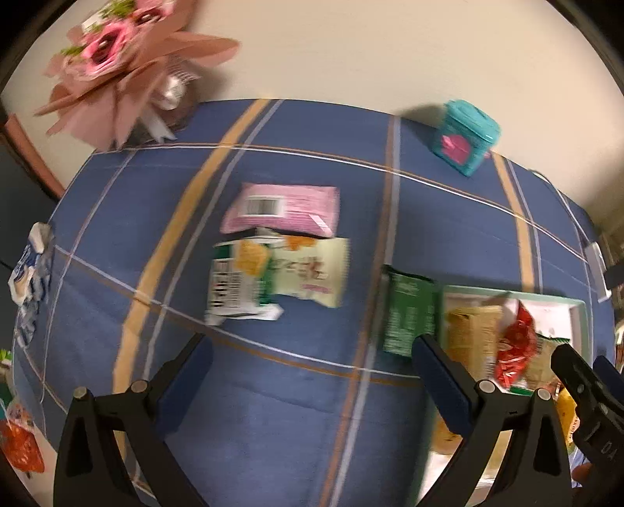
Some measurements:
greater camera distance (the point at (413, 120), the point at (344, 459)): The point at (413, 120).
greater camera distance (the point at (214, 443), the point at (183, 215)): The point at (183, 215).
greater camera distance (the point at (475, 222), the point at (260, 141)): The point at (260, 141).
depth to the point at (487, 177): 27.9 cm.
